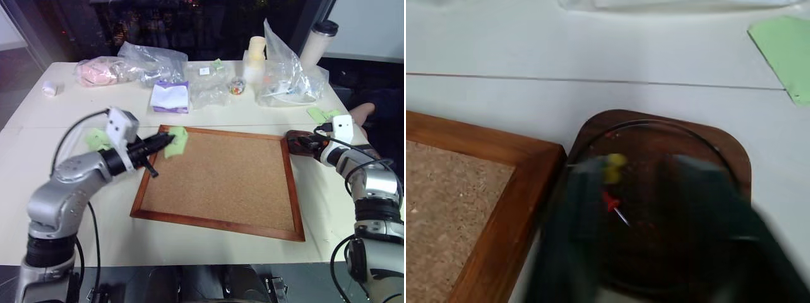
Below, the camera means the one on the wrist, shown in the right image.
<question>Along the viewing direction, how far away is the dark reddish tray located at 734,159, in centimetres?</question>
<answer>12.1 centimetres</answer>
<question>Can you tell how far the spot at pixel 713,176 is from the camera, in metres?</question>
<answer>0.078 metres</answer>
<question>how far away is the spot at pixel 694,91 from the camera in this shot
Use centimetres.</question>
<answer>16.5 centimetres</answer>
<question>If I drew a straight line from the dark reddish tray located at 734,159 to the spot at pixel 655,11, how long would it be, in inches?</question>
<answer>6.2 inches</answer>
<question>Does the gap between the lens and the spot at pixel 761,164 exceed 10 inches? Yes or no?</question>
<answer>no</answer>
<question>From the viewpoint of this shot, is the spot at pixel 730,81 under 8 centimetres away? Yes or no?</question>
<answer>no</answer>
